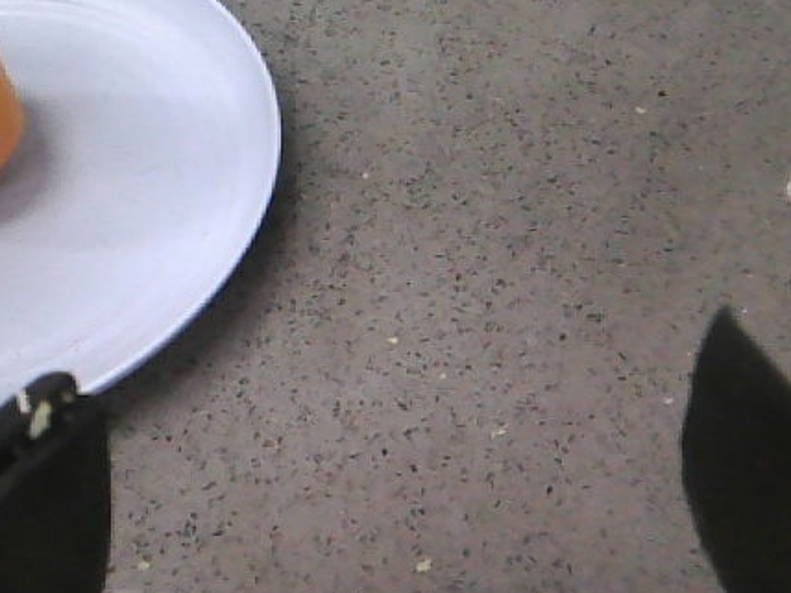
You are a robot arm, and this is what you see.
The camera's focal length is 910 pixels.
[request] Should you shift left or right to be lined up with the plate at x=124, y=211? Return JSON.
[reply] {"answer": "left"}
[request] How much more forward travel do the fingers need to be level with the plate at x=124, y=211 in inches? Round it. Return JSON.
[reply] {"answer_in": 8}
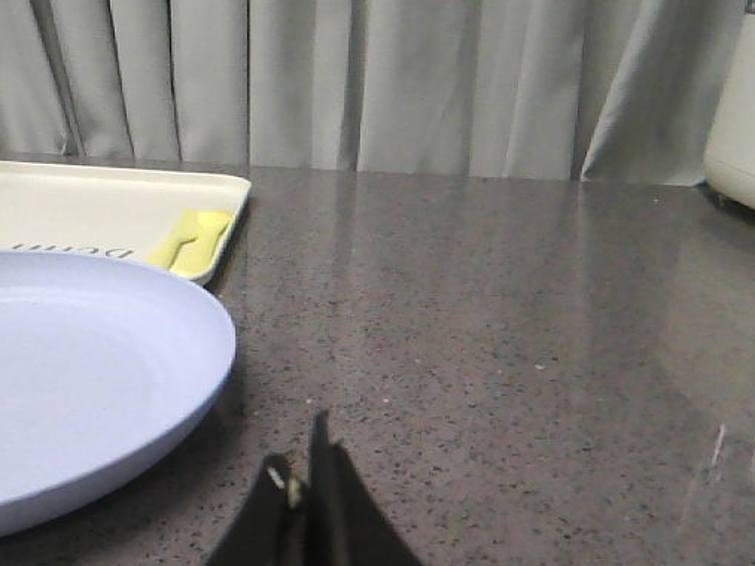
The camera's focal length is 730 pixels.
[request] Should you shift left or right to be lined up with the plate at x=0, y=388? Return JSON.
[reply] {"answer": "left"}
[request] How much more forward travel do the fingers need to be level with the plate at x=0, y=388 in inches? Round it. Return JSON.
[reply] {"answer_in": 7}
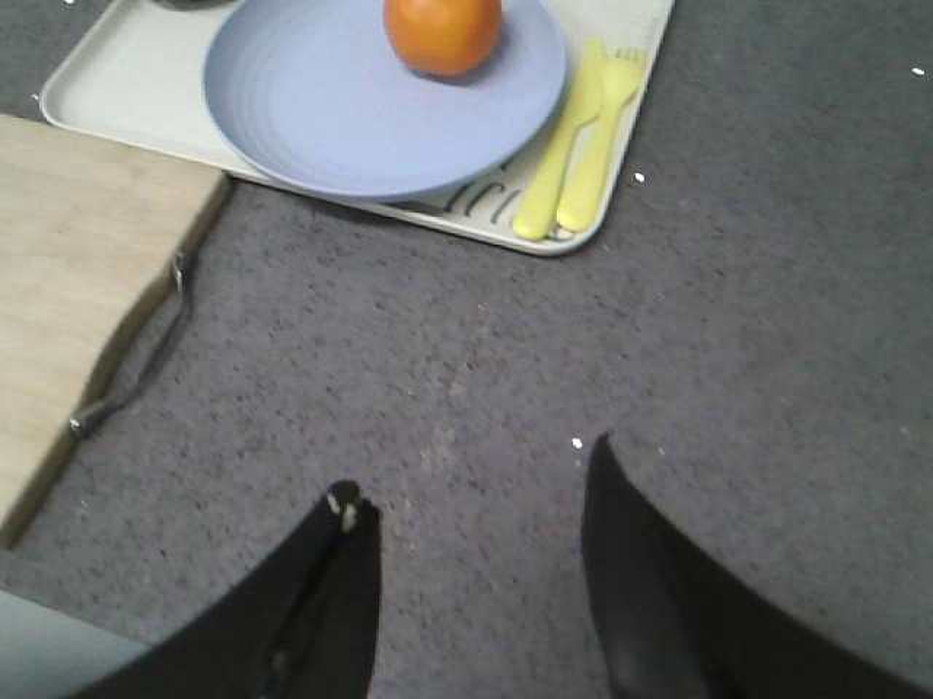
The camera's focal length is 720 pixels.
[request] Should you shift left or right to be lined up with the orange? Return JSON.
[reply] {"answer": "left"}
[request] How much more forward travel do the fingers need to be level with the orange in inches? Round it. Return JSON.
[reply] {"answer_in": 14}
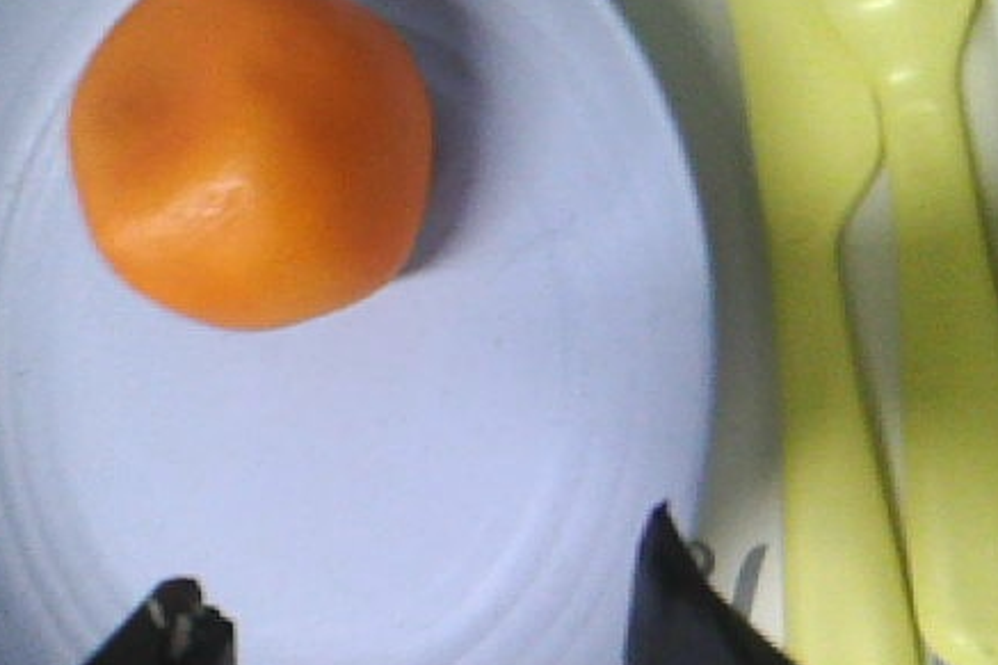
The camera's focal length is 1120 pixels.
[request] Should you shift left or right to be lined up with the orange? Return JSON.
[reply] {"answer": "left"}
[request] How much more forward travel do the fingers need to be level with the plate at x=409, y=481 in inches? Round it. Return JSON.
[reply] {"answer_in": 5}
